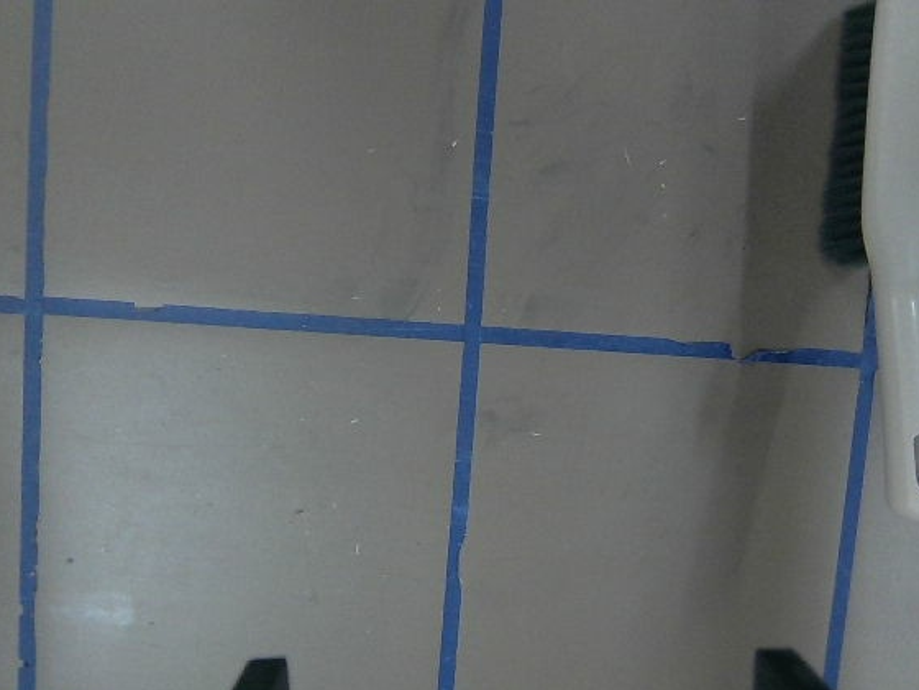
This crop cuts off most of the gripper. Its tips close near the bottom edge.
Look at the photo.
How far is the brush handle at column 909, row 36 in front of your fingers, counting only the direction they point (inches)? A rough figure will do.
10 inches
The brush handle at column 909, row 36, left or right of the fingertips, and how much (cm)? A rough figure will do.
right: 22 centimetres
